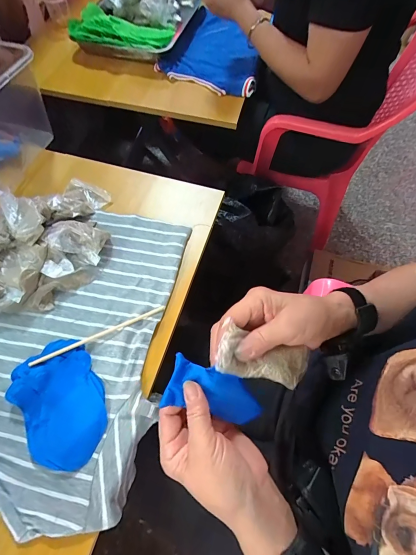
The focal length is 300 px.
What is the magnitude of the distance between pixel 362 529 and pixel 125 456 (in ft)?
0.74

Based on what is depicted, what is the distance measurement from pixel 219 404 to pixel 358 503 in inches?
5.30

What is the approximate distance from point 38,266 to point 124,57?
0.62 metres

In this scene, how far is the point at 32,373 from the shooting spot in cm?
34.4

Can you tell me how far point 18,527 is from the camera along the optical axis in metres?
0.28

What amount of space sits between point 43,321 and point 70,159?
30.3cm

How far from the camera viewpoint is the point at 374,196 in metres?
1.24

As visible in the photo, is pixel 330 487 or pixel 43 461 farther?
pixel 43 461

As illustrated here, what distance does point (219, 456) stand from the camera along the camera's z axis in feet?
0.81

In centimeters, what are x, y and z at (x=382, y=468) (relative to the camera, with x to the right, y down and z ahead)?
(14.3, 15.7, 24.4)

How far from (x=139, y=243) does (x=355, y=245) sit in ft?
3.10

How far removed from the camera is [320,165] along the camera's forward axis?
79.6cm

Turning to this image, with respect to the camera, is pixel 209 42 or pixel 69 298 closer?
pixel 69 298

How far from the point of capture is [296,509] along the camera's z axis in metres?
0.27

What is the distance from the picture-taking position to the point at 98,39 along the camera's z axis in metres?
0.71

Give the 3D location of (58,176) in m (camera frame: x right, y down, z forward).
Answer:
(-0.267, -0.181, 0.533)

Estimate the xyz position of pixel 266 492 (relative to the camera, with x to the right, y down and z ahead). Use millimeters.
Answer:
(49, 182, 253)

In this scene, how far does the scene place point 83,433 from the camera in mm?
324

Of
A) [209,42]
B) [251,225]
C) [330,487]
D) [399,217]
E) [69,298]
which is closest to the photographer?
[330,487]

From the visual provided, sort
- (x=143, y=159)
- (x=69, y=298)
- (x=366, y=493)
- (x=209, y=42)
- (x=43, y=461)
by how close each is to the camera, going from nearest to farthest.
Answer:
(x=366, y=493)
(x=43, y=461)
(x=69, y=298)
(x=209, y=42)
(x=143, y=159)

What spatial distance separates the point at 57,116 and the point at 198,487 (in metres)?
1.34

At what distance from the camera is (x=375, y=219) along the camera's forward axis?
119.4 centimetres

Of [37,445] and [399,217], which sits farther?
[399,217]
